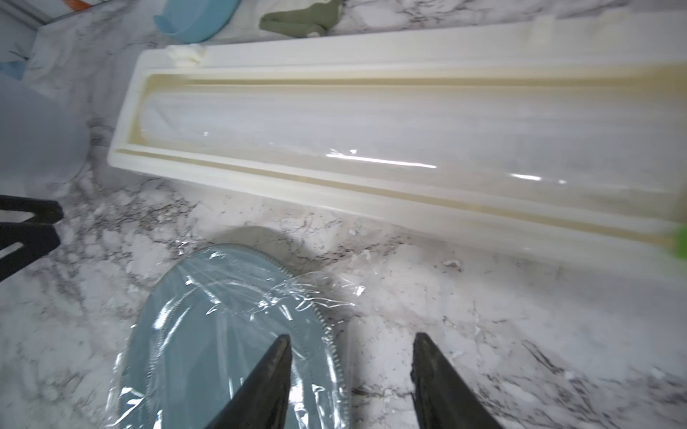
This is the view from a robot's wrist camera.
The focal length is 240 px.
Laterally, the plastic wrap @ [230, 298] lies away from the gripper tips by 104mm left.
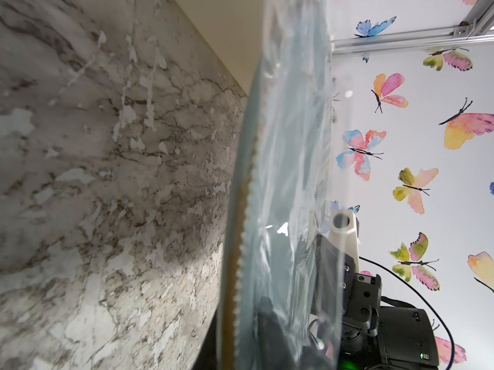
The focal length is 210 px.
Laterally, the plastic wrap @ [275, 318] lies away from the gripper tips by 14mm right.
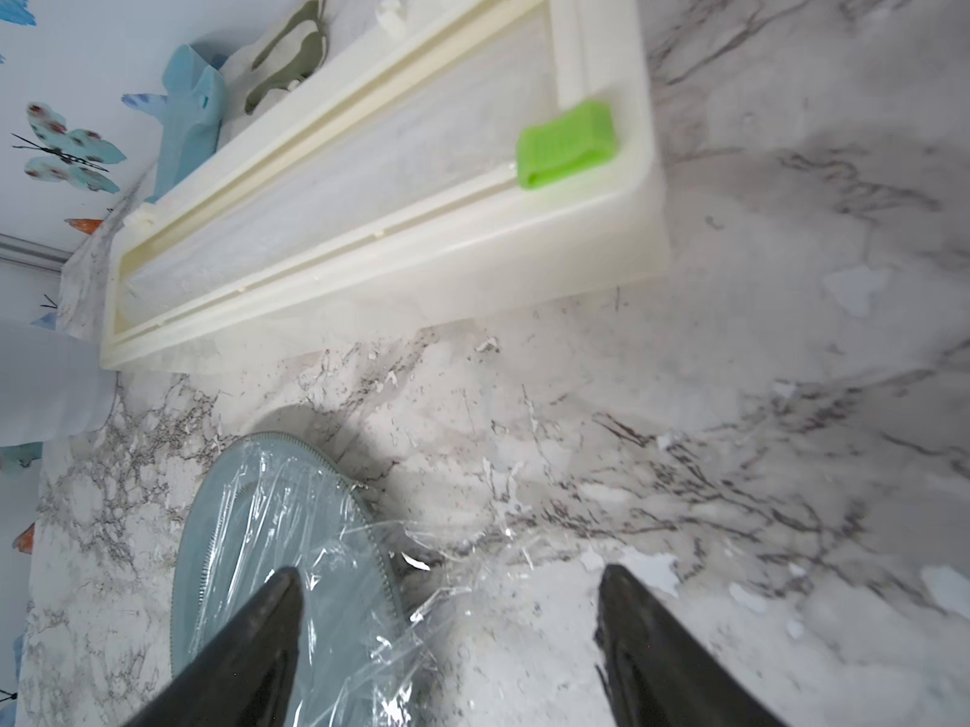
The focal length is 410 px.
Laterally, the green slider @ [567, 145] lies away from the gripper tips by 29mm right.
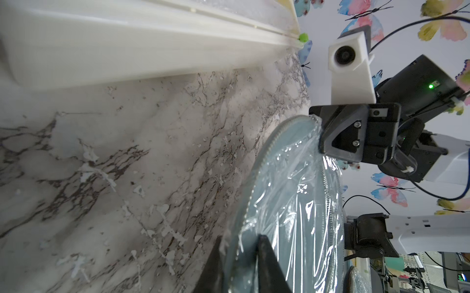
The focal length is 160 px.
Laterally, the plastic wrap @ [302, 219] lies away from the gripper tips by 60mm right.
